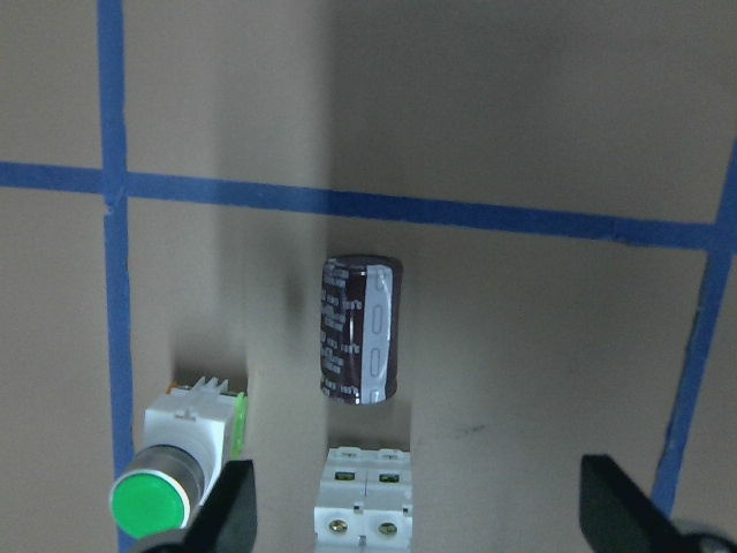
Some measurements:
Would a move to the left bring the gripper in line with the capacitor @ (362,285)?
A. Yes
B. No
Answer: A. Yes
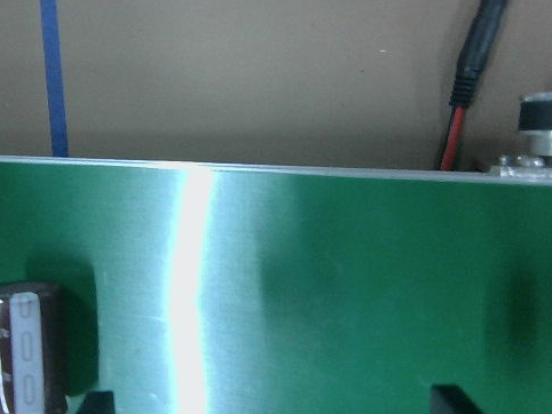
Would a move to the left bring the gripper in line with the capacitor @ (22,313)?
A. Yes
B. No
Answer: A. Yes
